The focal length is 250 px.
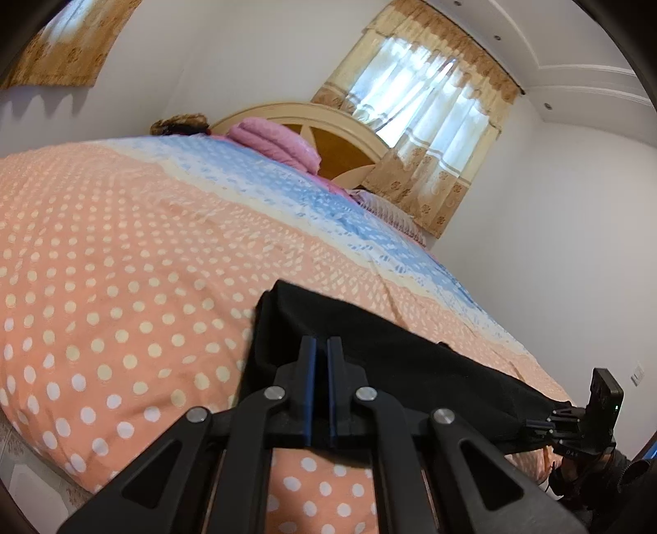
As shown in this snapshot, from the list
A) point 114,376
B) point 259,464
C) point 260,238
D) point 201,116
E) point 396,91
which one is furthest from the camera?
point 396,91

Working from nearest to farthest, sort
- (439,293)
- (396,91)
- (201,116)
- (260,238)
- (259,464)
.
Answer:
(259,464) < (260,238) < (439,293) < (201,116) < (396,91)

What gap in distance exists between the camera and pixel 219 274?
9.06 inches

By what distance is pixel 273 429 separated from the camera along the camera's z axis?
0.066 meters

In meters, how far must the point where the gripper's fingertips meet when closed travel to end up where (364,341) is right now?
0.100

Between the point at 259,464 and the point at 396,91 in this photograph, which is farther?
the point at 396,91

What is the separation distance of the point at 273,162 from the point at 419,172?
124.4 centimetres

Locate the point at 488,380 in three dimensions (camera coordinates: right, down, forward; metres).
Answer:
(0.245, 0.145, 0.288)

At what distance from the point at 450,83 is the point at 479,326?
2.054 metres

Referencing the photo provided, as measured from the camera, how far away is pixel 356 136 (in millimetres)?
1669

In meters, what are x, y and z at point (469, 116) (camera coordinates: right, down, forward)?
(1.295, -1.432, 1.571)

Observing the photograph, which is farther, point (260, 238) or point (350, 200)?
point (350, 200)

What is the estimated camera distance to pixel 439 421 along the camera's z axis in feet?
0.211

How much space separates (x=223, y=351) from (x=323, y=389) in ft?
0.293

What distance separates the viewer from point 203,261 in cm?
23.1

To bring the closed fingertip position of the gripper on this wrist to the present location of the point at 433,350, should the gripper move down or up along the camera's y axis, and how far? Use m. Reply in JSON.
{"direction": "down", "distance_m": 0.044}

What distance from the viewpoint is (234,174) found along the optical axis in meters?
0.584

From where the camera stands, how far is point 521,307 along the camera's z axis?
4.788 ft

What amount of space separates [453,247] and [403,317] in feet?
7.058

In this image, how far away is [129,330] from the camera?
0.129 metres

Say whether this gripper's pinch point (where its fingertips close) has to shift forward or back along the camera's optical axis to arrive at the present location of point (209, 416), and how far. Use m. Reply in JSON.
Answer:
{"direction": "back", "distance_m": 0.065}

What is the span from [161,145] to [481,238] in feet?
8.519

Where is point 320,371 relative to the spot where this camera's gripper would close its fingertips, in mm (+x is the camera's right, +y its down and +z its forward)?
(0, 7, -18)

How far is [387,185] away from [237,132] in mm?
1176

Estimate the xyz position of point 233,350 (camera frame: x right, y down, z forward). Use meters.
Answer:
(-0.062, 0.049, 0.167)

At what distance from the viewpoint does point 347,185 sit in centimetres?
184.5

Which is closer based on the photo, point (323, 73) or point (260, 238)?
point (260, 238)
